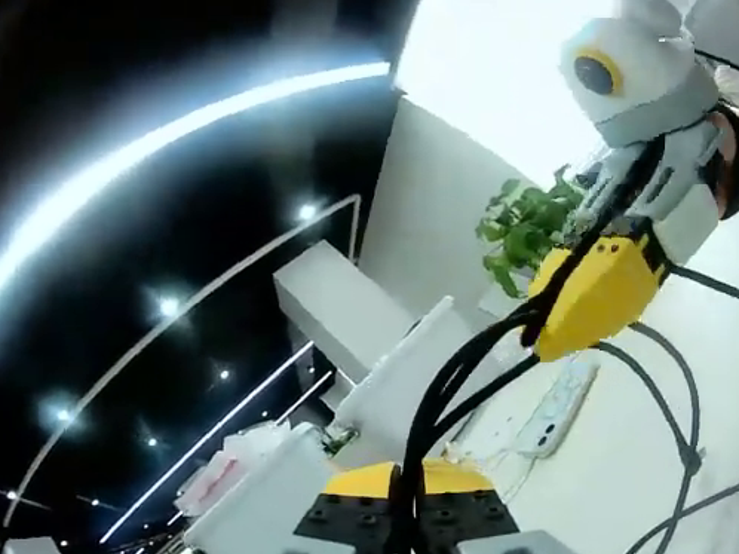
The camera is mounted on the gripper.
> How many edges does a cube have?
A cube has twelve edges.
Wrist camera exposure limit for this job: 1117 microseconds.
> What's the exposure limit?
1117 microseconds
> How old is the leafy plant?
The photo can't show the plant's age, so I can't tell.
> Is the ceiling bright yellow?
No, the ceiling is dark with bright lights.
> How far does the white power strip seen at 554,415 lie from the point of view of this shot?
29.4 centimeters.
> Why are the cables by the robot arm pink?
They're black, not pink.
